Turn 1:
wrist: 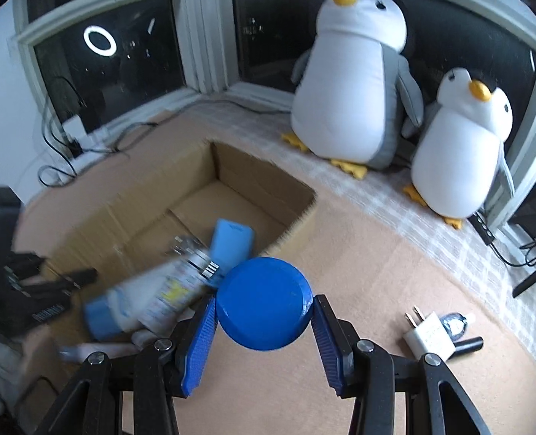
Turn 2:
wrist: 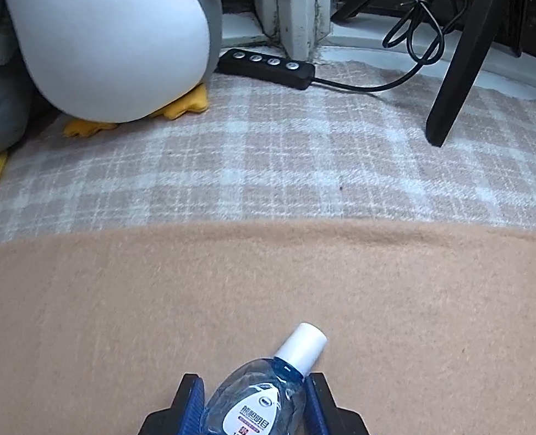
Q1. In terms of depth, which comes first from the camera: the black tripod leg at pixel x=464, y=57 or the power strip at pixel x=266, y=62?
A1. The black tripod leg

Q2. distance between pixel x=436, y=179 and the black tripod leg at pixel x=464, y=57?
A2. About 8 centimetres

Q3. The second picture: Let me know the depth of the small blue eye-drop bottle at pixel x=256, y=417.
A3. About 9 centimetres

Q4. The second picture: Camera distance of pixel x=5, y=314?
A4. About 14 centimetres

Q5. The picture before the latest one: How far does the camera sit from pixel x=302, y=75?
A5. About 34 centimetres

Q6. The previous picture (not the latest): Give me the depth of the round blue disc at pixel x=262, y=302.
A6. About 11 centimetres

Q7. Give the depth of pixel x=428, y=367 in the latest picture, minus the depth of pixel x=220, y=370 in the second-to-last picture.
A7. -5 centimetres

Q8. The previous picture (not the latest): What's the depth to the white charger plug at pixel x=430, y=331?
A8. About 16 centimetres

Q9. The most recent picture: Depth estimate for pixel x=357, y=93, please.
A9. About 22 centimetres

